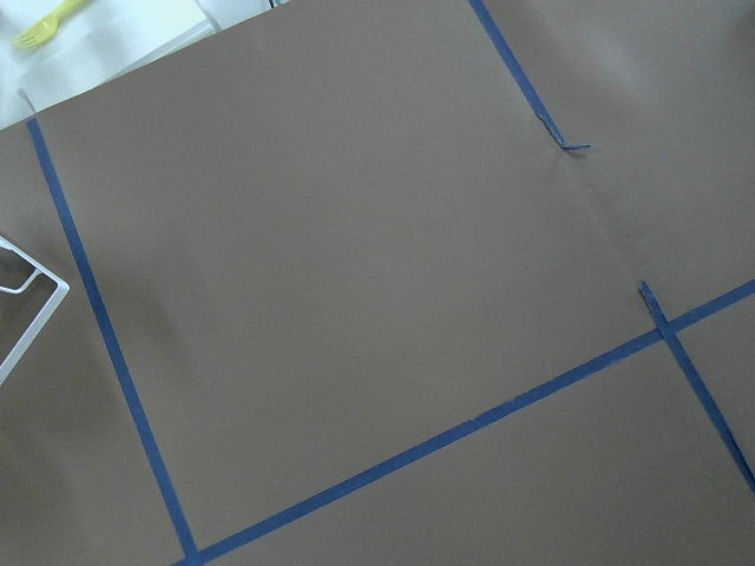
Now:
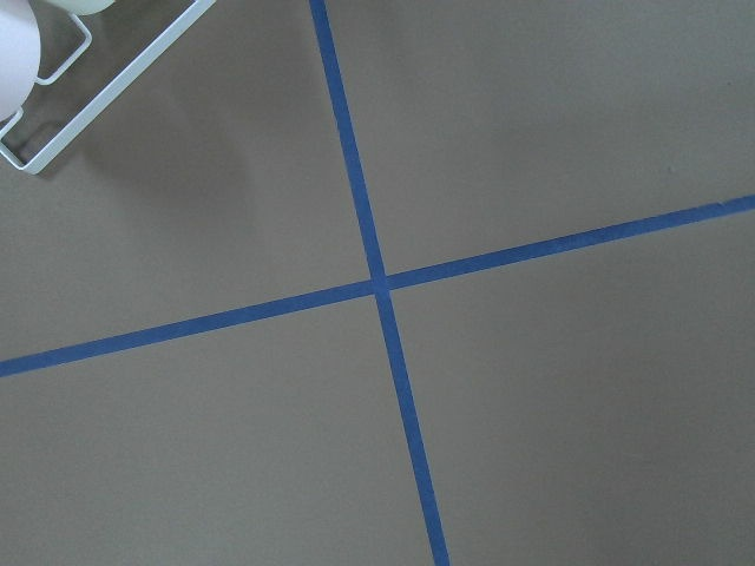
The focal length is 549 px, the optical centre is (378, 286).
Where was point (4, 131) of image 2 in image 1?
out of view
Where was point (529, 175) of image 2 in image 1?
[304, 433]
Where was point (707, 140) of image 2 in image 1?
[448, 368]
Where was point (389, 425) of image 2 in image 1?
out of view
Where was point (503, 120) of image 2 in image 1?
[273, 392]
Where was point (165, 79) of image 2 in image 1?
out of view
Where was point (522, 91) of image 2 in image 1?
[284, 363]
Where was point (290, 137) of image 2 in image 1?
[100, 447]
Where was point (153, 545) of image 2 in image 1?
out of view
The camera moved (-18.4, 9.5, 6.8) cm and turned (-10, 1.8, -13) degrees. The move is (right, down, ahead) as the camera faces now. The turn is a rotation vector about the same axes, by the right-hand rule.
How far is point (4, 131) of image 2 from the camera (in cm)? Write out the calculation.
In image 1: out of view, so can't triangulate
Estimated depth ≈ 35.2 cm
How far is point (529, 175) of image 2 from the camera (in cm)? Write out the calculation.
In image 1: (304, 433)
Lens distortion: small
With the camera's turn undone = (304, 433) rotated by (10, -1.8, 13) degrees = (269, 314)
Shift in x = 269 - 529 = -260 px
Pixels from centre = 269 - 378 = -109 px
Depth = (focal length * move right - pixels from centre * move ahead) / shift = (549 * (-18.4) - (-109) * 6.8) / (-260) = (-10101.6 - (-741.2)) / (-260) = -9360.4 / (-260) = 36.0 cm
